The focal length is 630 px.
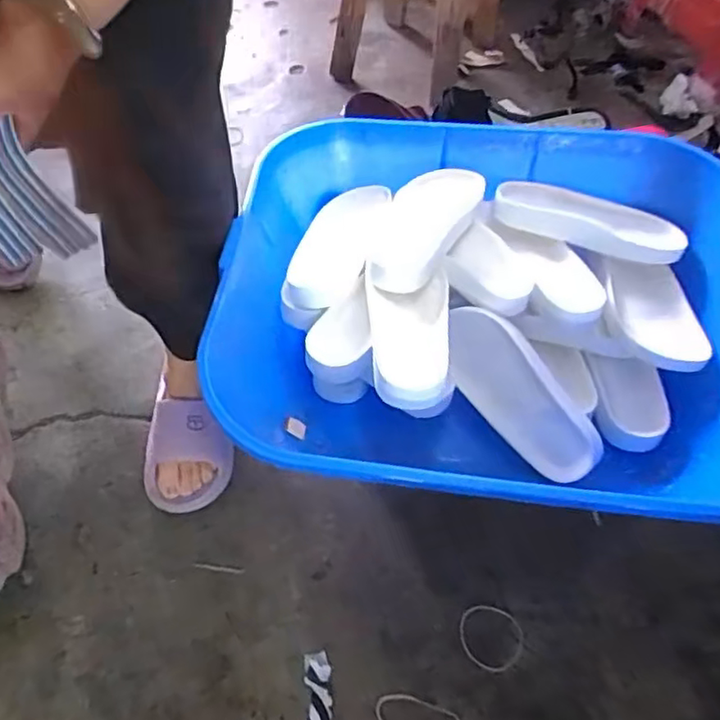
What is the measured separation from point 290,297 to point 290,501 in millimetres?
305

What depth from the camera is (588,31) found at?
1561mm

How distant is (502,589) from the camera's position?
84.7 cm

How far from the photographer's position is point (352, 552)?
0.858 m

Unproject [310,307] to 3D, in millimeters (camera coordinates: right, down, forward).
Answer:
(-59, -63, 737)

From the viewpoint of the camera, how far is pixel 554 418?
69.6 cm

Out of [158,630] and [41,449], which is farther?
[41,449]

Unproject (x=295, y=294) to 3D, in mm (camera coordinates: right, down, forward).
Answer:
(-77, -78, 741)

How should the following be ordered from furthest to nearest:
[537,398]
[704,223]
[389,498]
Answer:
[389,498], [704,223], [537,398]

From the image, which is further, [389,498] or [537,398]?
[389,498]

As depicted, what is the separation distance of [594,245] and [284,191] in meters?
0.408

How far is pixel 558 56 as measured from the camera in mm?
1469

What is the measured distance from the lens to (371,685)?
0.784 metres

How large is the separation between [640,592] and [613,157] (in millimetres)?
577

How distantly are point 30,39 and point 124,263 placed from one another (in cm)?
41.1

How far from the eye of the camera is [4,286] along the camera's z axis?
108.7 centimetres

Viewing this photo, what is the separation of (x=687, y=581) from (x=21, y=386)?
3.354ft

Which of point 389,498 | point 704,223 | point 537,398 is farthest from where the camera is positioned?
point 389,498

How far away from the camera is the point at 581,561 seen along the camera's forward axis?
86.0 cm

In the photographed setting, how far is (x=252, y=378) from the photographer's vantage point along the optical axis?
654 mm

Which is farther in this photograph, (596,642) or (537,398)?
(596,642)

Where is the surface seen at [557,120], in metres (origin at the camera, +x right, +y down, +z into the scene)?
(0.312, -0.383, 1.002)

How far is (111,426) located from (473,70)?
1.156 metres
